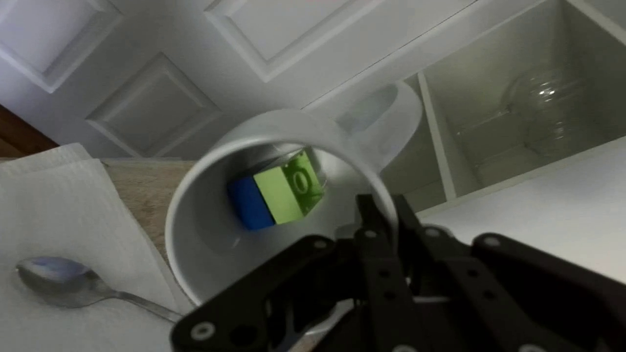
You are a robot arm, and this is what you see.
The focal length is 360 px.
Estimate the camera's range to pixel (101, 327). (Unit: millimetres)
227
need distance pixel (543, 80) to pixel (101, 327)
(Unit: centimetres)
80.8
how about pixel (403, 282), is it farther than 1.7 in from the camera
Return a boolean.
True
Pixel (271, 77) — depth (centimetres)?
92.3
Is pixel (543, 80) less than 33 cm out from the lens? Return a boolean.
False
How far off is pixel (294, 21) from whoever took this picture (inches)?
32.5
